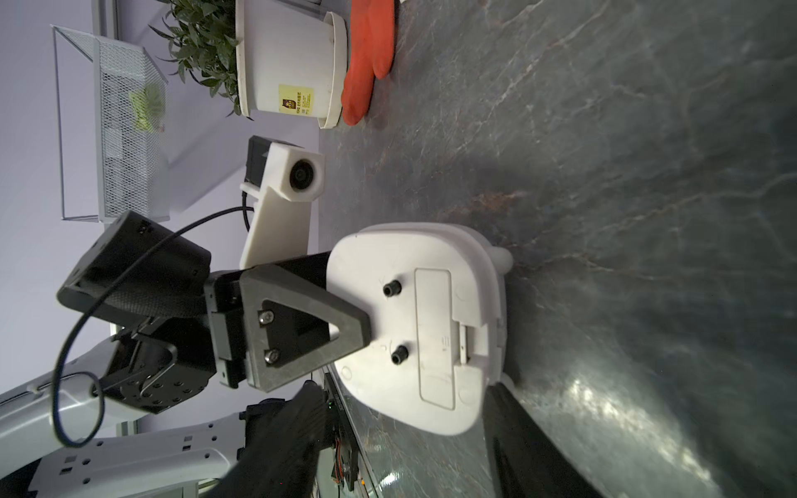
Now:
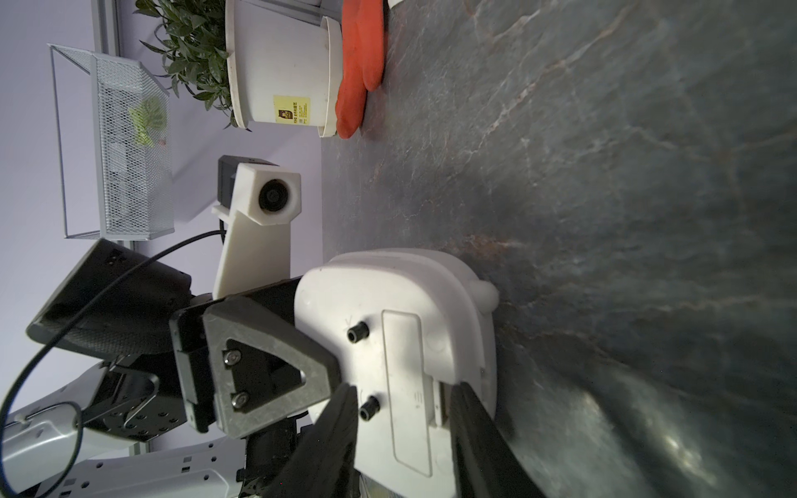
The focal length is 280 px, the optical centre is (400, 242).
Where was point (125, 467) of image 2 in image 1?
[125, 446]
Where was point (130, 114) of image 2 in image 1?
[131, 99]
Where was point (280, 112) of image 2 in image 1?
[284, 102]
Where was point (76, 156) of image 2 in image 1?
[71, 141]
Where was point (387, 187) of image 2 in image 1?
[394, 167]
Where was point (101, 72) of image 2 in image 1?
[104, 56]
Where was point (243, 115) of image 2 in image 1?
[248, 103]
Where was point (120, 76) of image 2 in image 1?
[122, 61]
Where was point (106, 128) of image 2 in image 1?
[106, 114]
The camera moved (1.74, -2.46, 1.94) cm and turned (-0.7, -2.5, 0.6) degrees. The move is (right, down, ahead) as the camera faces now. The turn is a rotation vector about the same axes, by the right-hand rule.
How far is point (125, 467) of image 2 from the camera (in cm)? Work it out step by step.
Match in image 1: (125, 446)
Lens distortion: small, but non-square pixels can throw off triangulation
Depth by eye ~ 34.9 cm
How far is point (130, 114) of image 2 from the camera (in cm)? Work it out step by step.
Match in image 1: (131, 99)
Lens distortion: small, but non-square pixels can throw off triangulation
Depth by eye ~ 45.9 cm
